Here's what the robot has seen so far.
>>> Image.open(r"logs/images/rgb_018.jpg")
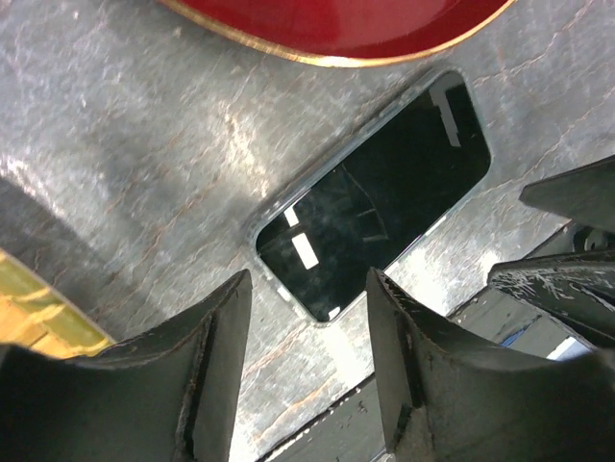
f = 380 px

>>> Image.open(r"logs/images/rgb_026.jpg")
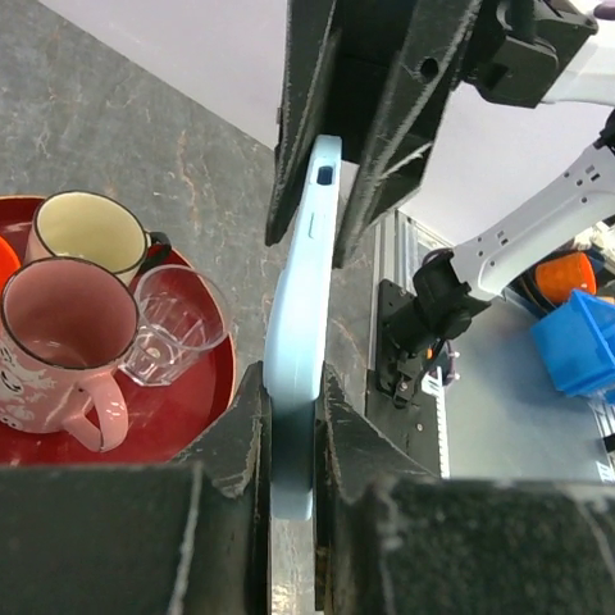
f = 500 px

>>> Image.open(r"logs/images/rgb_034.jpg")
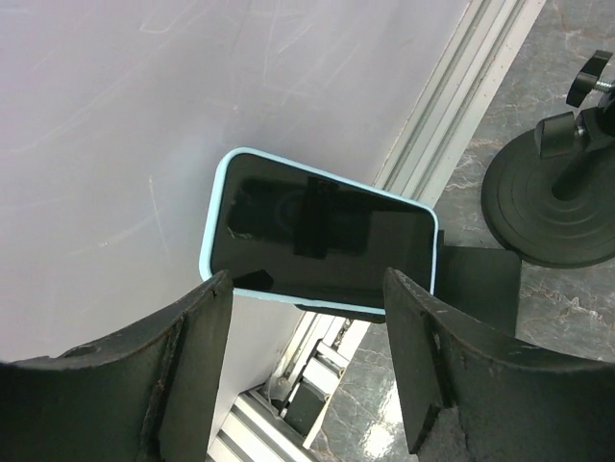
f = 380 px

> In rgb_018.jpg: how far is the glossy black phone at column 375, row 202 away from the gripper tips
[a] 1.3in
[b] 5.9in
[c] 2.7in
[c] 2.7in
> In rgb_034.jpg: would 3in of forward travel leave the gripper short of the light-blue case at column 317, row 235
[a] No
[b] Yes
[a] No
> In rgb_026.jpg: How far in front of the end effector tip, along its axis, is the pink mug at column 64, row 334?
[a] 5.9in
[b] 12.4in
[a] 5.9in
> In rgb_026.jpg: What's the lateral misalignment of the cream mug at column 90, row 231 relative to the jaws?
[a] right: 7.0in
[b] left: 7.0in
[b] left: 7.0in
